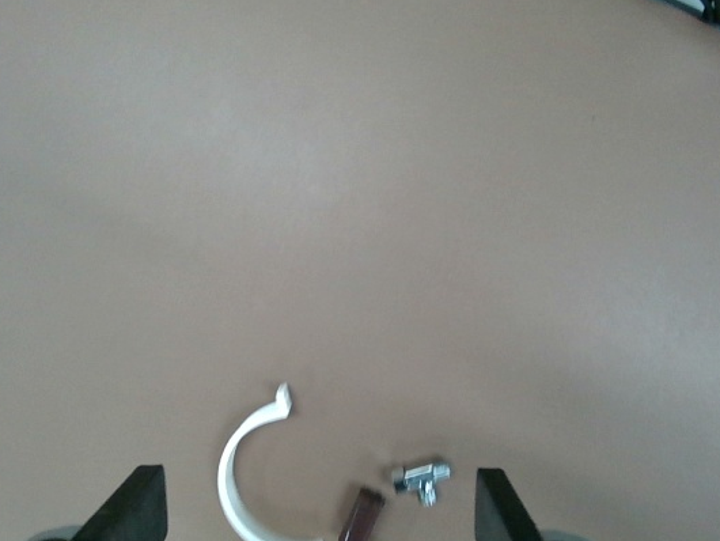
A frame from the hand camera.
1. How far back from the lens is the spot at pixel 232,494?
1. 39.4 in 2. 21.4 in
2.
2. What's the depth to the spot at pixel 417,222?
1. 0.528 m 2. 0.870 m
1.
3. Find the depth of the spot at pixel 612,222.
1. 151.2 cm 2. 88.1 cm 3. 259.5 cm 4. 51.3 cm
4.
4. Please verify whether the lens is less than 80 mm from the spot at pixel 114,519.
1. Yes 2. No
2.
